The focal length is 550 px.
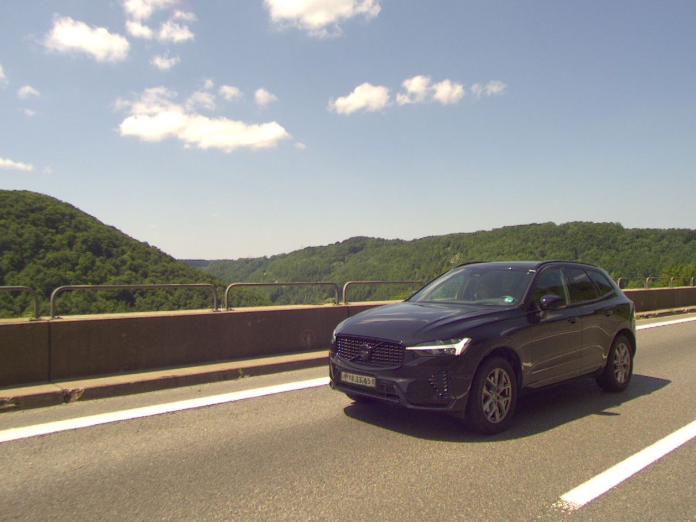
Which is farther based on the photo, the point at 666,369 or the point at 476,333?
the point at 666,369

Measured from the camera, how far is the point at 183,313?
301 inches

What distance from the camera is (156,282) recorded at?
7565mm

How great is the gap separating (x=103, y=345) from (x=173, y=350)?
3.26ft

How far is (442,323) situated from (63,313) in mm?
4993

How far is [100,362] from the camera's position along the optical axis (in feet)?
22.3

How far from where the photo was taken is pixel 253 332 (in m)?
8.45

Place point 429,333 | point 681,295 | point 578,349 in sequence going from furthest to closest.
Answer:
point 681,295
point 578,349
point 429,333

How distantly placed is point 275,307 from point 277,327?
31 cm

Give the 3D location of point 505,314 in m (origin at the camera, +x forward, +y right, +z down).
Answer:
(5.56, 1.56, 0.51)

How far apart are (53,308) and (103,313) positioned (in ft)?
2.31

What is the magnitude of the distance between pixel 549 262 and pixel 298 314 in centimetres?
410

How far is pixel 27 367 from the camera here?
6235 millimetres

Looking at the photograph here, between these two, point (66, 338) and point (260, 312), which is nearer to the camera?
point (66, 338)

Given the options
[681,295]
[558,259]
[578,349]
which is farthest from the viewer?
[681,295]

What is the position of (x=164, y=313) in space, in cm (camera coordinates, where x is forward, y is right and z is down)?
(745, -254, 70)

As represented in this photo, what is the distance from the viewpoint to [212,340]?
312 inches

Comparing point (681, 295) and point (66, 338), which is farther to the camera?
point (681, 295)

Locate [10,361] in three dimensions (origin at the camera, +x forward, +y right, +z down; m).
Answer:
(6.12, -3.90, 1.12)

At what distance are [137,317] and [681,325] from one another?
1403 cm

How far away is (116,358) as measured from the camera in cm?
698

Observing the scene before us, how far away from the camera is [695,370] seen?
852cm

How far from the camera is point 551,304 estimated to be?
5961mm
